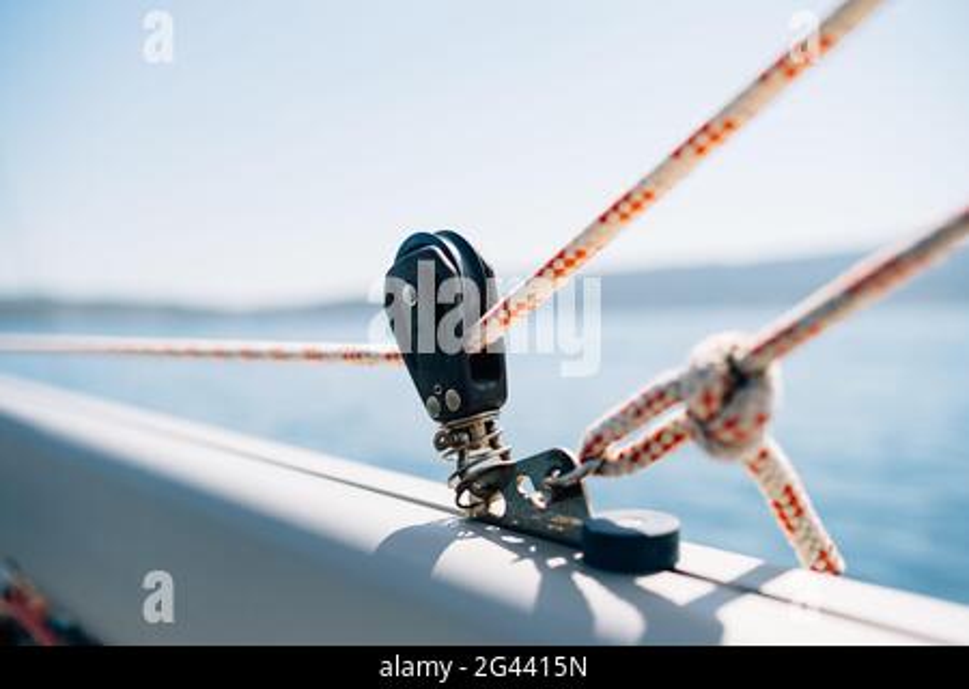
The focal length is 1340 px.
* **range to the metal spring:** 15.8 in
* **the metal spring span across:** 0.8 in
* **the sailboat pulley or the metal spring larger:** The sailboat pulley
